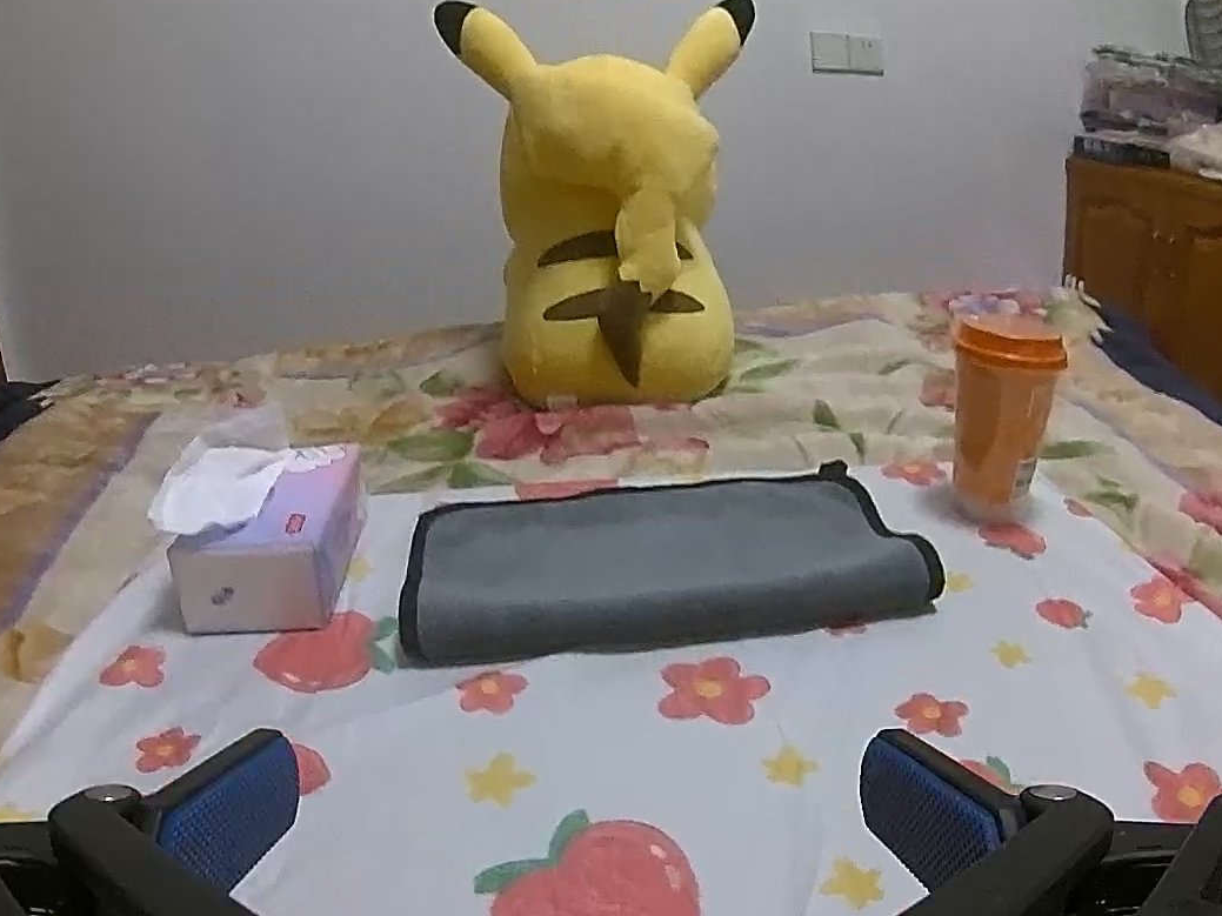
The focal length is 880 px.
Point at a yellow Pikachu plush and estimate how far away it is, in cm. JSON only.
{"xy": [607, 148], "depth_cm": 74.7}
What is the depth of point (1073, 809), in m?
0.09
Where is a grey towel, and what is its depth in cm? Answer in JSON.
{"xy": [652, 567], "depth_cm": 50.7}
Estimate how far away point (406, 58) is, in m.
1.58
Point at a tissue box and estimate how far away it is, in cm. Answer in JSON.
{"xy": [273, 573], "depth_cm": 46.8}
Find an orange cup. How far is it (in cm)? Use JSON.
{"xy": [1012, 360], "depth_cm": 51.7}
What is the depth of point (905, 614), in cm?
47.7
